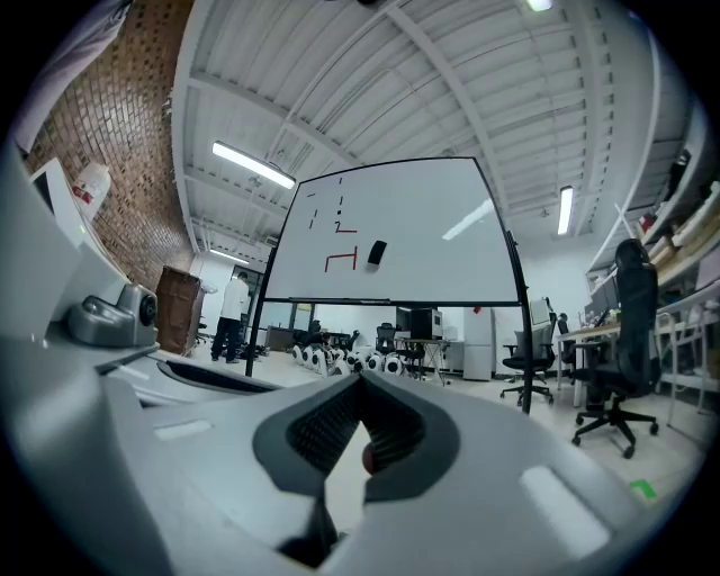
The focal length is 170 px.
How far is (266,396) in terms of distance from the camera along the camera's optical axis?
0.206ft

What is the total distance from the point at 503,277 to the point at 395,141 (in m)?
2.091

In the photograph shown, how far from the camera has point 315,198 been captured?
97.3 cm

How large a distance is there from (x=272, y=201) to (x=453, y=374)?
195.82 inches

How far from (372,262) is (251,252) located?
187.15 inches

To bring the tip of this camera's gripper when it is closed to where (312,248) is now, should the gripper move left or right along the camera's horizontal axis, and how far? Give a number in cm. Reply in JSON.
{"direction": "left", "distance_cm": 24.5}

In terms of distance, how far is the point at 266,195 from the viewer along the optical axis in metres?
2.578

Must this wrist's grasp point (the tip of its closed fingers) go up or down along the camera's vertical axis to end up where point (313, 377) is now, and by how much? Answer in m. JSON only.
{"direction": "down", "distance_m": 1.358}

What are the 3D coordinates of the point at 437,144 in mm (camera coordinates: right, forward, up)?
(936, 1619, 1765)

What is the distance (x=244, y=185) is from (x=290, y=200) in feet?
2.862

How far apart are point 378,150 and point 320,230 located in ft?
5.885

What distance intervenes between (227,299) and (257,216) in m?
1.829

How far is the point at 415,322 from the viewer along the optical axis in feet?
8.283

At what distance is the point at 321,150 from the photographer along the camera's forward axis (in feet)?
5.593

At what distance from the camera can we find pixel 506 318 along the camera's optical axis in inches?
105.34

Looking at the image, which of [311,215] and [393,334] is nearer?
[311,215]

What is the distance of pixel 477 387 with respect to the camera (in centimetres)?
209.5

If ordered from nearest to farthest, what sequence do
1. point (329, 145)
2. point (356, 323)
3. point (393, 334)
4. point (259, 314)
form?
point (259, 314) < point (329, 145) < point (393, 334) < point (356, 323)

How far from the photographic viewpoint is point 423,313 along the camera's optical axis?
2485mm

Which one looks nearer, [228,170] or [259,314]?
[259,314]

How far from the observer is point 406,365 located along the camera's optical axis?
312.9cm

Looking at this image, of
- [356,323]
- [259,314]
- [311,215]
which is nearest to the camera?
[259,314]

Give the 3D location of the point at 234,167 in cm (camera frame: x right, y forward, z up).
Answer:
(-198.7, 195.9, 189.7)

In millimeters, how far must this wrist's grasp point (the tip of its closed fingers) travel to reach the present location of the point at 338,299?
594

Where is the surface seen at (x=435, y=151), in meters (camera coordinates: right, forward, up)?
(0.952, 1.710, 1.735)

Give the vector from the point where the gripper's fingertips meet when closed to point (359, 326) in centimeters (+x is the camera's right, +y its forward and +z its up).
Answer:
(-4.6, 537.8, -124.0)

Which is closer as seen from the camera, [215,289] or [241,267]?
[215,289]
